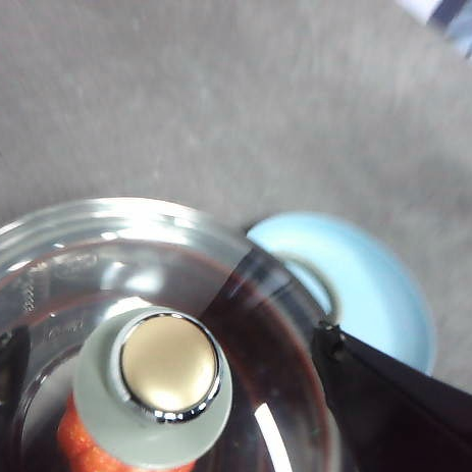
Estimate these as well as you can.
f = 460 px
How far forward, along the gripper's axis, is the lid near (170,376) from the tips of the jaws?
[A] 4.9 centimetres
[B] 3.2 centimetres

[B]

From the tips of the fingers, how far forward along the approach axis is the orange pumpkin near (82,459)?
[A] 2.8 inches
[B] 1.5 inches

[B]

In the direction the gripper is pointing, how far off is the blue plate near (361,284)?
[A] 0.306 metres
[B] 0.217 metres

[A]

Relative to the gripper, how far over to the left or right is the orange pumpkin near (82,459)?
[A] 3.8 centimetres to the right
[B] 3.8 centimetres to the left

[B]

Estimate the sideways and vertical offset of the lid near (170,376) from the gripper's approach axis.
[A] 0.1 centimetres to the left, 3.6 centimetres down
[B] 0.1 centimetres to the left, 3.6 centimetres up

[A]

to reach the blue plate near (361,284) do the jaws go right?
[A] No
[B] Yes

[B]

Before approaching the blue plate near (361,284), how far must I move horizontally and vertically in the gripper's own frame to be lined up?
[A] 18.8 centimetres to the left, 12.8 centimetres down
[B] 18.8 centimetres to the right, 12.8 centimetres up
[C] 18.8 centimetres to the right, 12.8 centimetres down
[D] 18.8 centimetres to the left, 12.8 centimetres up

[C]

